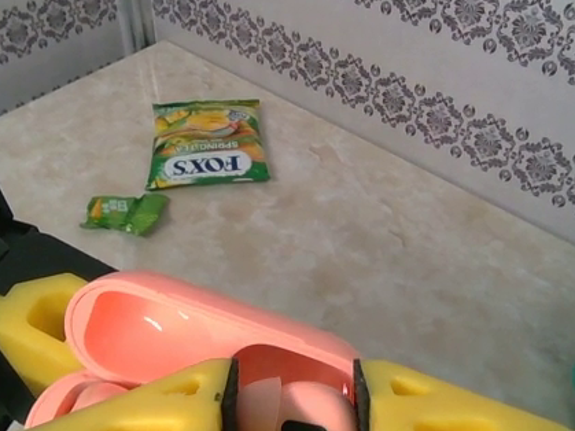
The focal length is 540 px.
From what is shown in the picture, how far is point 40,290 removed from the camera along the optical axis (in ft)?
0.396

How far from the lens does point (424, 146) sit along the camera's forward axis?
635 mm

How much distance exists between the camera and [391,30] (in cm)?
57.9

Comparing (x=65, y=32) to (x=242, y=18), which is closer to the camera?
(x=242, y=18)

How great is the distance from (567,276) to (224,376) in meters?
0.545

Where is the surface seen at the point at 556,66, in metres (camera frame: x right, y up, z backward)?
(0.249, 0.138, -0.485)

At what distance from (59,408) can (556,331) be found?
1.627 ft

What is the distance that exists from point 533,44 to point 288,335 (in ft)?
1.598

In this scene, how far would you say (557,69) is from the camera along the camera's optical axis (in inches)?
19.13

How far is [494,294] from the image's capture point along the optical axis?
526mm

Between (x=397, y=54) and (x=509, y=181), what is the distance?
18.7 centimetres

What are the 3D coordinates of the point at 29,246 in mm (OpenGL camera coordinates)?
(-62, -7, -130)

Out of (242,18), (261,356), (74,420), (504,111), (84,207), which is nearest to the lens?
(74,420)

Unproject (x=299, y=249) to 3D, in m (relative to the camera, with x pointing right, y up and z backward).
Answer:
(0.013, -0.034, -0.559)

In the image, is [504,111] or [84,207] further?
[84,207]

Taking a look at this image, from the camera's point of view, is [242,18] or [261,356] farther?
[242,18]

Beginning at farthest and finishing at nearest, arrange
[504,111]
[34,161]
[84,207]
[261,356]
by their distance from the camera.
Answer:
[34,161]
[84,207]
[504,111]
[261,356]

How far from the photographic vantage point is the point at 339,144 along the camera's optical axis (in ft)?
2.225

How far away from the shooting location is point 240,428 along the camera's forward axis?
89 millimetres

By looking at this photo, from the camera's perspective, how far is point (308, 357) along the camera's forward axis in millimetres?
98

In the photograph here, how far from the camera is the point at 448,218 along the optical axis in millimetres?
595

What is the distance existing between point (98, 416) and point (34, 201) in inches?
22.92

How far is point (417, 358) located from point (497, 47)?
30.4 centimetres
